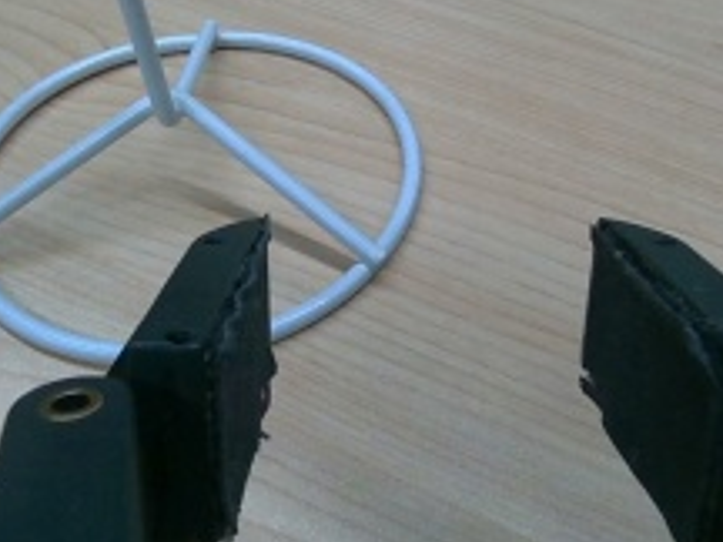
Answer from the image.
1. Depth check: which is nearer the camera, point [513, 383] or point [691, 379]?
point [691, 379]
2. For point [470, 453] and point [684, 269], which is farther from the camera?
point [470, 453]
3. Estimate how far from the lens point [373, 279] is. I need it in millimeters. Leave out the unit.
191
